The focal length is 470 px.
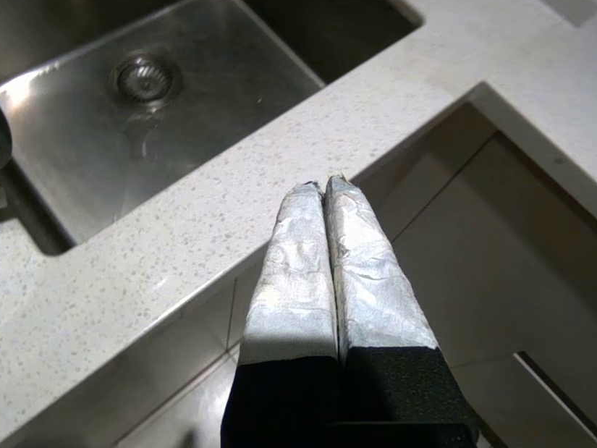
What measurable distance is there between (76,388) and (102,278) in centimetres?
8.9

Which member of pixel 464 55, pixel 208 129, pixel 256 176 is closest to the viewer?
pixel 256 176

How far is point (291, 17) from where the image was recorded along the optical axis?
0.74 meters

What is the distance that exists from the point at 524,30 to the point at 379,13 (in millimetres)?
182

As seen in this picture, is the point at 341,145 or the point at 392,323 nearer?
the point at 392,323

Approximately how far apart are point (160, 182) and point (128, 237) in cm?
26.7

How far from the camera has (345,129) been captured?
0.49 metres

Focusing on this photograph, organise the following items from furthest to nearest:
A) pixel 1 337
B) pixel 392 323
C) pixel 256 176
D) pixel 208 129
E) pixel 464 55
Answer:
pixel 208 129, pixel 464 55, pixel 256 176, pixel 1 337, pixel 392 323

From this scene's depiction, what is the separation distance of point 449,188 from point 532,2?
27.1 centimetres

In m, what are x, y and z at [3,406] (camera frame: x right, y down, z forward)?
(-0.219, 0.136, 0.339)

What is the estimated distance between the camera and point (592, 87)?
1.889ft

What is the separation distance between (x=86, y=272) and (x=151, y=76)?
43.7 cm

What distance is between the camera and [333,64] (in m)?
0.74

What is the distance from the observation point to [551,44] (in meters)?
0.59

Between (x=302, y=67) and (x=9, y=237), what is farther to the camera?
(x=302, y=67)

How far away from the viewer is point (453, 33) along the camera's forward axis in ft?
1.89

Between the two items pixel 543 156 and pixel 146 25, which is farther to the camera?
pixel 146 25

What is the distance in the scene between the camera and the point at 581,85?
1.888ft

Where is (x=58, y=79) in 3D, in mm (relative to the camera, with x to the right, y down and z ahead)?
(-364, -218, 694)

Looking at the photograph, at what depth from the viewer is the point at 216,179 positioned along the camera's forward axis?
449mm

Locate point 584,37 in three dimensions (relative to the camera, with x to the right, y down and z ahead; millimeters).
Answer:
(364, -238, 609)

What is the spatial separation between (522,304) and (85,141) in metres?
0.72

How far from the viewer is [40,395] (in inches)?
13.62
